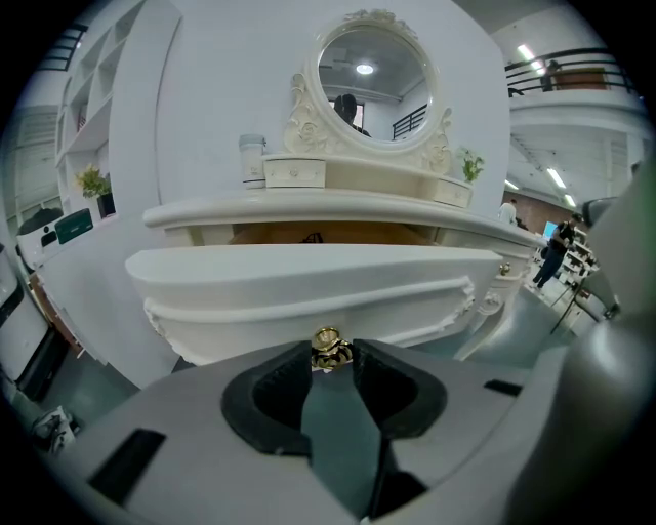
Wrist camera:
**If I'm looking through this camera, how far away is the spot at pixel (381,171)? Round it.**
0.47 m

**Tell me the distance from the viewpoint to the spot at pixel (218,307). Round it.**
0.09 m

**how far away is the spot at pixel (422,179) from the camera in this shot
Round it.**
0.49 m

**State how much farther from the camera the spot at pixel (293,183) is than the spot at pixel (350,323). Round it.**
0.29 m

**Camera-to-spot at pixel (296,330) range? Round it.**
0.10 m

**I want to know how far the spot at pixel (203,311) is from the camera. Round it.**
0.09 m

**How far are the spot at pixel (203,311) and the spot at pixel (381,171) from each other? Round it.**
0.59 m

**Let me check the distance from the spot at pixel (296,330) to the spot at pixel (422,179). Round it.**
0.65 m

